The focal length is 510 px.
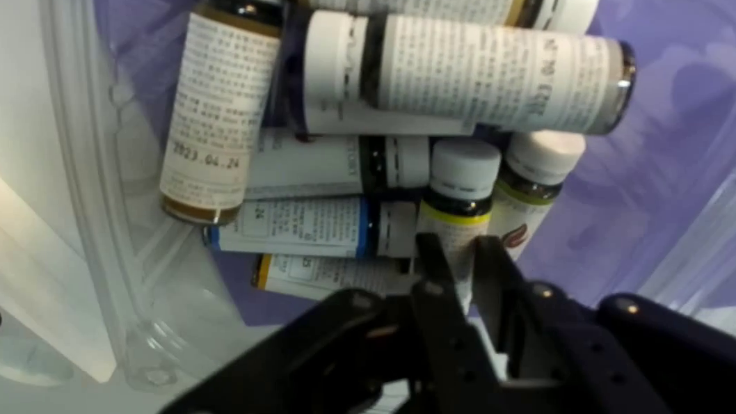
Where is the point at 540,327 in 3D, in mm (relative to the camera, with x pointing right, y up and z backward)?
(37, -26, -109)

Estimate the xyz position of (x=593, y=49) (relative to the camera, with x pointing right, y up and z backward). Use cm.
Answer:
(5.2, 3.6, -11.9)

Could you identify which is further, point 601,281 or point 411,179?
point 601,281

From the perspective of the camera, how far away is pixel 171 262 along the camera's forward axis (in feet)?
0.762

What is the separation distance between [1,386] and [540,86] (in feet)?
1.195

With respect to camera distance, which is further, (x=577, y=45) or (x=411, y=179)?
(x=411, y=179)

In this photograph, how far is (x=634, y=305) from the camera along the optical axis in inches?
4.69

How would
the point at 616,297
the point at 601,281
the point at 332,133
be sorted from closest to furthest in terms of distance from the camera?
the point at 616,297
the point at 332,133
the point at 601,281

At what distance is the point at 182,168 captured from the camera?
5.30 inches

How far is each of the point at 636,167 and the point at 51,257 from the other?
237mm

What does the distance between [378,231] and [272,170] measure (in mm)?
42

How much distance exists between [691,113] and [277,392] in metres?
0.162

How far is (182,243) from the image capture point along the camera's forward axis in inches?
8.78

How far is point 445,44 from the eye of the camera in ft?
0.389

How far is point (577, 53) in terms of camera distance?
0.388 feet

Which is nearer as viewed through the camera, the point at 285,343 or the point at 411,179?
the point at 285,343

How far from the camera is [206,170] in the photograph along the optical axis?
134 mm

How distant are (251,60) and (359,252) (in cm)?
7.4

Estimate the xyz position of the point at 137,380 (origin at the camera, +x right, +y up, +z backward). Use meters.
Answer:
(-0.139, -0.104, -0.306)

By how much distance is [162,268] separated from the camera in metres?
0.236

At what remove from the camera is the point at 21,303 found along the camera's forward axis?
0.198 metres

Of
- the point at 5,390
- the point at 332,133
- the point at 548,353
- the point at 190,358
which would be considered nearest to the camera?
the point at 548,353

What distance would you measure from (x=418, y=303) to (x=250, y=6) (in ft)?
0.270
